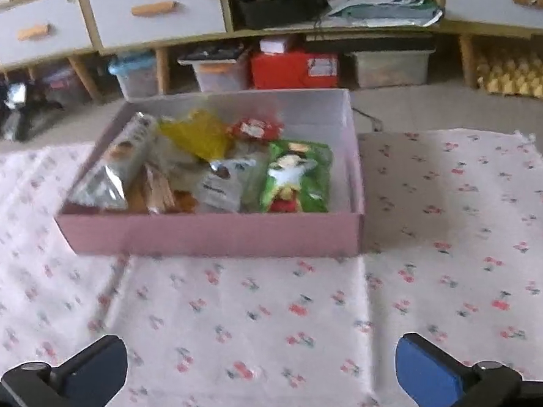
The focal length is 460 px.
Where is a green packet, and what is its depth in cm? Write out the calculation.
Pixel: (296, 185)
Edge pixels: (267, 175), (329, 179)
Span in pixels = √((329 - 267)² + (179 - 175)²) = 62 px
Physical span ≈ 5.1 cm
Depth = focal length · physical span / span in pixels = 460 · 5.1 / 62 = 37.8 cm
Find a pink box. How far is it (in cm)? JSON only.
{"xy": [320, 116], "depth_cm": 48.3}
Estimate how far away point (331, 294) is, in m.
0.332
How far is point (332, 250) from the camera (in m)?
0.354
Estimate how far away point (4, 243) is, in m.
0.415
